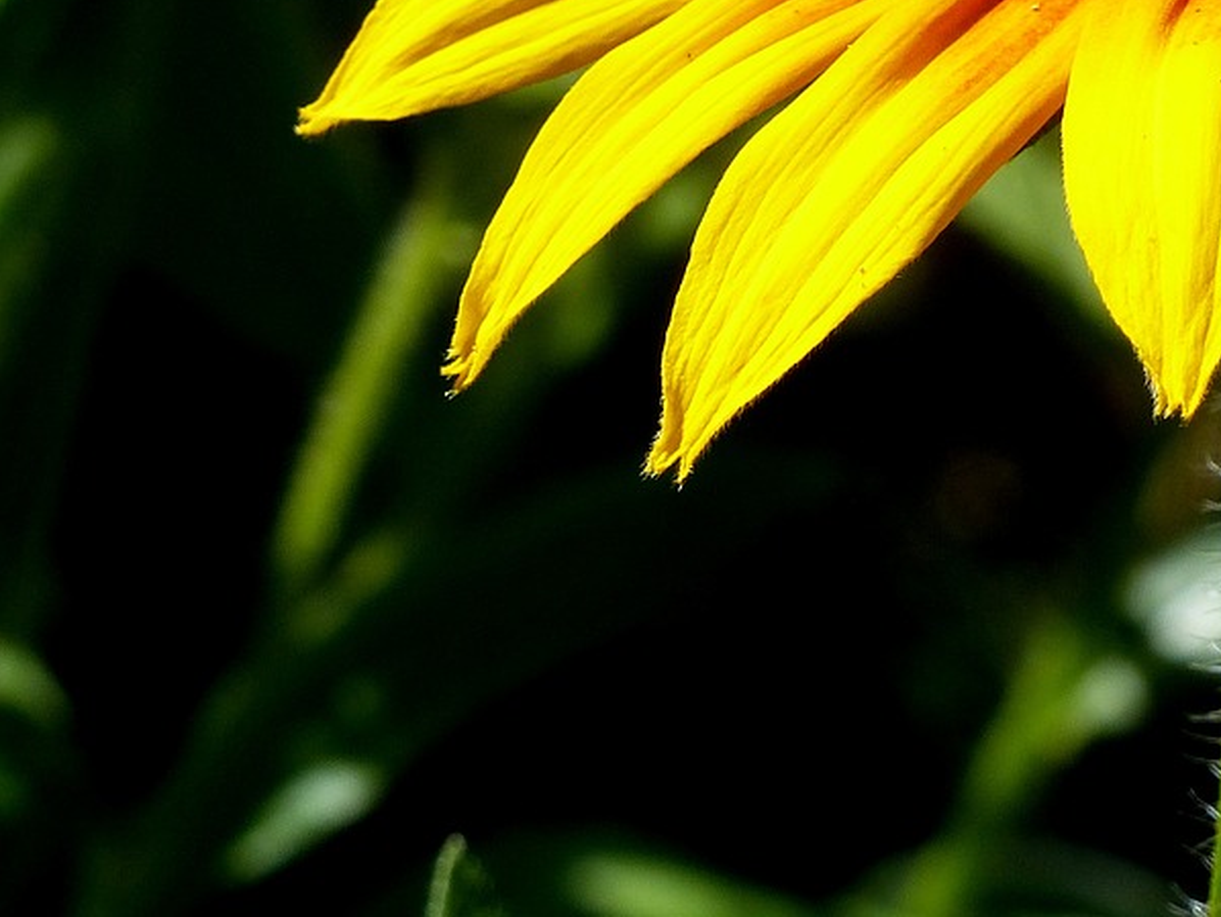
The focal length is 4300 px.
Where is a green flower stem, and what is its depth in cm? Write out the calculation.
Pixel: (368, 382)
Edges: (280, 597), (448, 168)
Span in pixels = sqrt((448 - 280)**2 + (597 - 168)**2) = 461 px
Physical span ~ 3.1 cm
Depth = focal length * physical span / span in pixels = 4300 * 3.1 / 461 = 28.9 cm
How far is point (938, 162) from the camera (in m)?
0.181
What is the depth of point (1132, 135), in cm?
18.0
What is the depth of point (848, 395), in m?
0.356
